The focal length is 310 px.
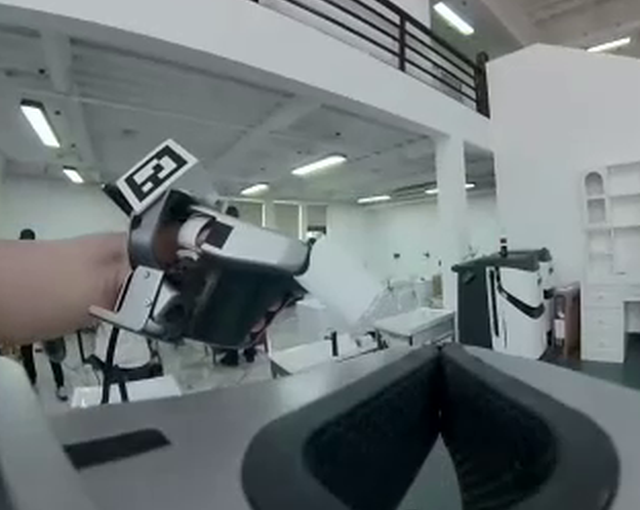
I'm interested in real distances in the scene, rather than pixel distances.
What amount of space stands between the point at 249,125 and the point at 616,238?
407.1cm

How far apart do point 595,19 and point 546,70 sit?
430.1 centimetres

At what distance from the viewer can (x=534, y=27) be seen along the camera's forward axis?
4228mm

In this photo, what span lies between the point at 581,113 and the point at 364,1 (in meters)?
2.586

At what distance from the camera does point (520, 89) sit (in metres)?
2.782

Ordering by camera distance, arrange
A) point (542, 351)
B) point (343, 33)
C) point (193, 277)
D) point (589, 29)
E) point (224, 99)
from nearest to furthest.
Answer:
point (193, 277) < point (542, 351) < point (343, 33) < point (224, 99) < point (589, 29)

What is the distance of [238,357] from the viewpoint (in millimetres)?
4316

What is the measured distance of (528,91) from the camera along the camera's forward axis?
105.78 inches

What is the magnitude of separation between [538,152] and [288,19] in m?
2.845

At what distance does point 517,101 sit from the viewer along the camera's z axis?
2.830 metres

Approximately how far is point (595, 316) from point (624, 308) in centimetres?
26.6

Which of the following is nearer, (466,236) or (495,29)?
(466,236)

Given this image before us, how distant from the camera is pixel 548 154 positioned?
8.458ft

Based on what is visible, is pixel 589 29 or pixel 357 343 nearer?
pixel 357 343

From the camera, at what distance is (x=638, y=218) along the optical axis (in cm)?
181.9

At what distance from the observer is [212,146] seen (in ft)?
13.723

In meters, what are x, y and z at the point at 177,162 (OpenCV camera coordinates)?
(-0.125, -0.073, 0.269)

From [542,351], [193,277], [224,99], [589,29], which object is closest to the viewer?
[193,277]

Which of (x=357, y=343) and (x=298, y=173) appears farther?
(x=298, y=173)

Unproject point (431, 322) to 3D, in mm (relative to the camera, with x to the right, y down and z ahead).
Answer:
(981, 649, 2738)

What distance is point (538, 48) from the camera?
2.475 m

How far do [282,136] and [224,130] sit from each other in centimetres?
66.4

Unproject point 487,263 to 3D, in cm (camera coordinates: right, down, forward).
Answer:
(126.2, 10.0, 216.7)
